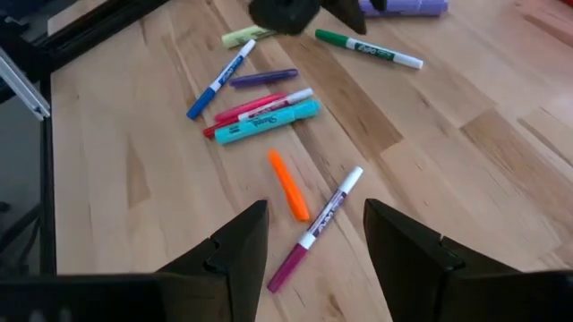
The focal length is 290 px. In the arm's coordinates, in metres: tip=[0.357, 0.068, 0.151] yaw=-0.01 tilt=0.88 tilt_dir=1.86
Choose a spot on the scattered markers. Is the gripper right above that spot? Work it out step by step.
Scattered markers: pixel (268, 113)
Going straight down, the gripper lands at: (368, 264)
Offset right in the picture ≈ -0.089 m
Offset up in the picture ≈ 0.163 m
Picture right, in the arm's axes = (cos(yaw), sin(yaw)) = (cos(-0.01), sin(-0.01)) = (1.000, -0.010)
Picture up, in the arm's axes = (-sin(yaw), cos(yaw)) = (0.010, 1.000)
Move = offset right × picture right + offset up × picture up = -0.089 × (1.000, -0.010) + 0.163 × (0.010, 1.000) = (-0.087, 0.164) m
New position = tip + move = (0.357, 0.068) + (-0.087, 0.164) = (0.270, 0.232) m
Distance to move = √((-0.087)² + 0.164²) = 0.186 m
Lined up (within 0.02 m)? 0.186 ≥ 0.02, so no
